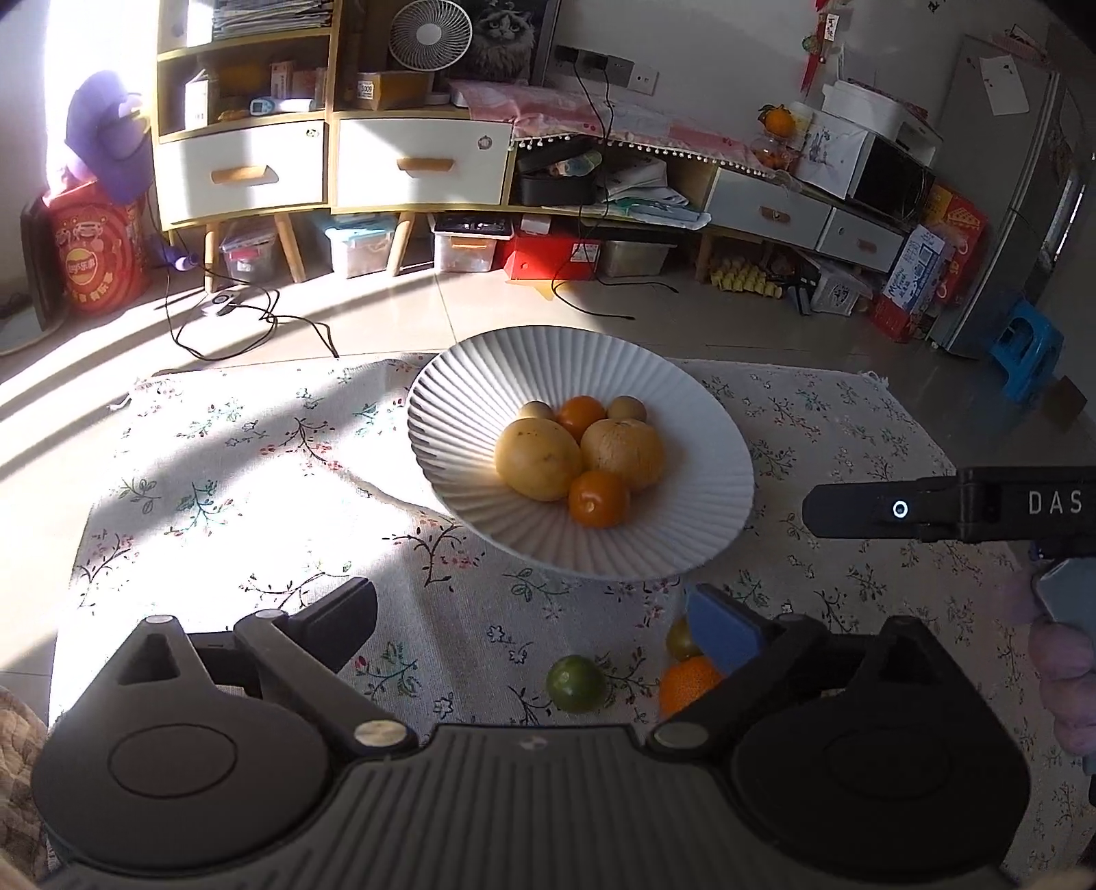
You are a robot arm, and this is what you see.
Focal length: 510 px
Hey, how wide's the orange fruit seen at (599, 498), in metres?
0.03 metres
Depth of the white ribbed plate from the viewer?
A. 0.31 metres
B. 0.08 metres
C. 0.12 metres
D. 0.20 metres
A.
Say the depth of the brown fruit seen at (625, 449).
A. 0.52 metres
B. 0.15 metres
C. 0.28 metres
D. 0.08 metres
C.
